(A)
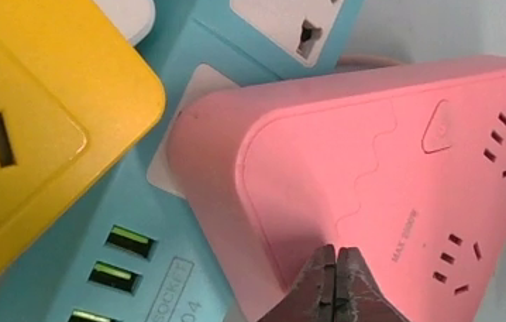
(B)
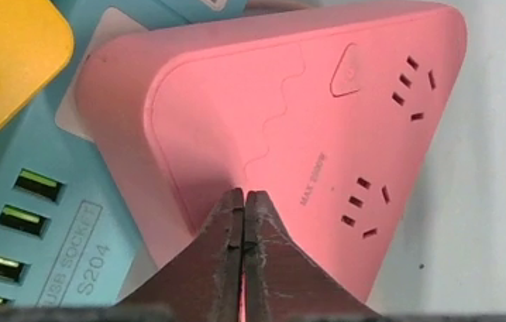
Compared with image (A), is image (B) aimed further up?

no

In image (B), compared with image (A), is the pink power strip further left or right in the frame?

left

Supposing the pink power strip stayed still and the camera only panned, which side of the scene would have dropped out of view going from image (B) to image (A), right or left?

right

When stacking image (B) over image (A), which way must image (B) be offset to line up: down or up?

down

